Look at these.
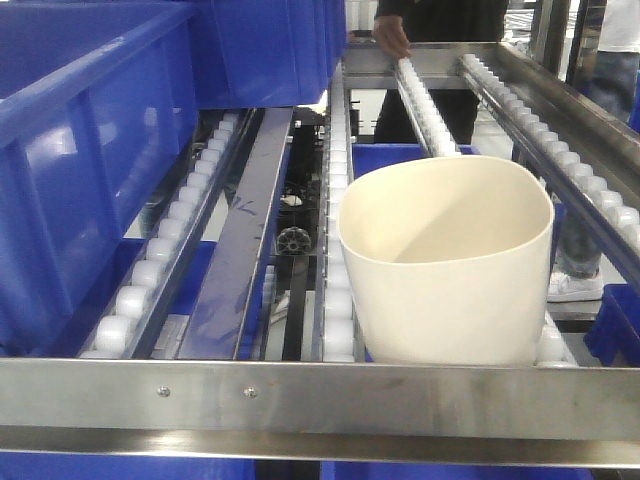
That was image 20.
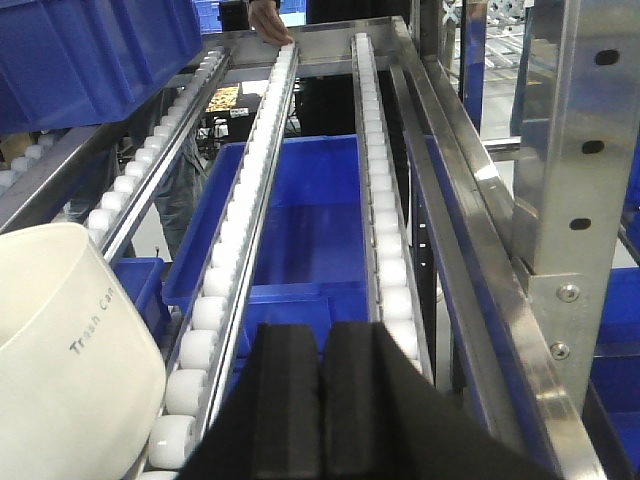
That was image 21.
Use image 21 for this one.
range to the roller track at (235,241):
45.5 cm
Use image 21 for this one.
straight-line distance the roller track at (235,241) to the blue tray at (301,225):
64.4 cm
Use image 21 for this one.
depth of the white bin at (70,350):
23.2 cm
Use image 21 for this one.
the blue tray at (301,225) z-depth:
109.7 cm
